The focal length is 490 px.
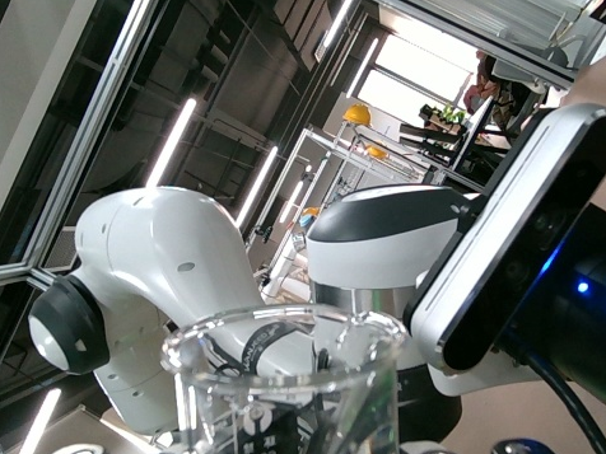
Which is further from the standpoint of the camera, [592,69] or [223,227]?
[592,69]

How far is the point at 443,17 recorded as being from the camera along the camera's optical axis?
1.277 m

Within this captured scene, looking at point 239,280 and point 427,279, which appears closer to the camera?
point 427,279

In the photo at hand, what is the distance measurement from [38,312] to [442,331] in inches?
17.91

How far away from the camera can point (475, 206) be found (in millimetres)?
153

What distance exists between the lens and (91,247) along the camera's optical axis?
18.33 inches

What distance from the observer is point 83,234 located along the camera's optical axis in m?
0.478

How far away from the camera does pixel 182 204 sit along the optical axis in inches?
16.99

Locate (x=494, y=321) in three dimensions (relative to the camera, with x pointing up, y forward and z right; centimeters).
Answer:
(-2.8, 14.1, 5.7)

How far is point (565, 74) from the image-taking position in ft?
4.001

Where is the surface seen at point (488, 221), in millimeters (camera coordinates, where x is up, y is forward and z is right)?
(2, 142, 55)

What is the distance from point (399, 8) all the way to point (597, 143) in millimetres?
1327

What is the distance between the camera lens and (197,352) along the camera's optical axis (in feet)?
0.384

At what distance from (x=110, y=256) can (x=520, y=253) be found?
1.266ft

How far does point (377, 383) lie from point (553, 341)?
0.307 ft

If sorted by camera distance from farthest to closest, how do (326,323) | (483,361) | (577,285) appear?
(483,361) > (577,285) > (326,323)

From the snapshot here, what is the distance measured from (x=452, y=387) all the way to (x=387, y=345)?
0.384 ft

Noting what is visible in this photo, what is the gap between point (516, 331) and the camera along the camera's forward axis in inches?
6.65

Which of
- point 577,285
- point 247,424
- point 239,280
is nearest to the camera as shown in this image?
point 247,424

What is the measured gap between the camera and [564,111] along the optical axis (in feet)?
0.431

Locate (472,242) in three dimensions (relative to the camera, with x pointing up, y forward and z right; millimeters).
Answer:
(-5, 144, 51)

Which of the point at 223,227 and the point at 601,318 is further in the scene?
the point at 223,227

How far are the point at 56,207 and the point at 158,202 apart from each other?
1.202 m
